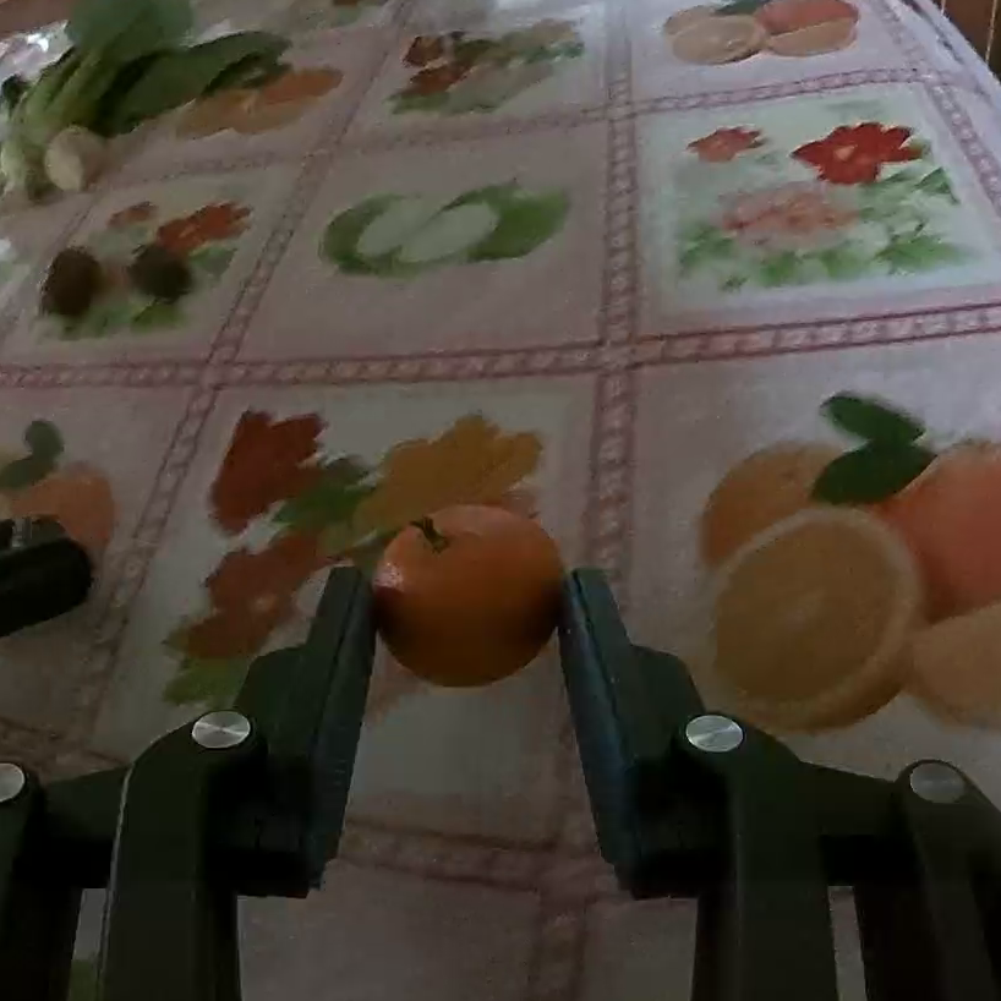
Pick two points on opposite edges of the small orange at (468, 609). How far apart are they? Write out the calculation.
True size ~ 3.1 cm
Opposite edges: (468, 504), (468, 688)
Size in the image = 688 - 504 = 184 px
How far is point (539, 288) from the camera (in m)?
0.213
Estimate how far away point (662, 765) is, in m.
0.071
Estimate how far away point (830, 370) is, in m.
0.163
